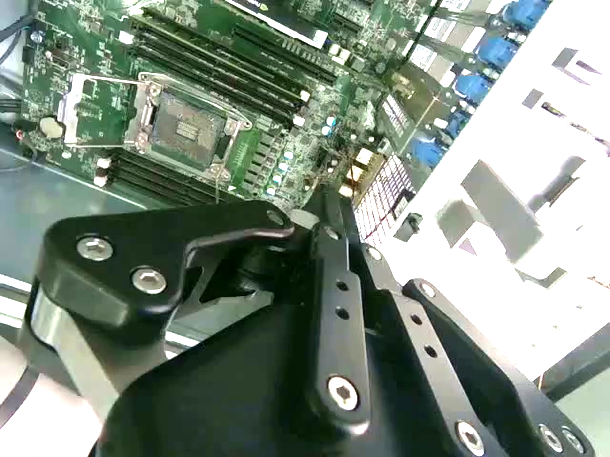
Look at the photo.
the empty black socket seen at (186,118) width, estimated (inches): 2.3
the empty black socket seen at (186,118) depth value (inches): 13.2
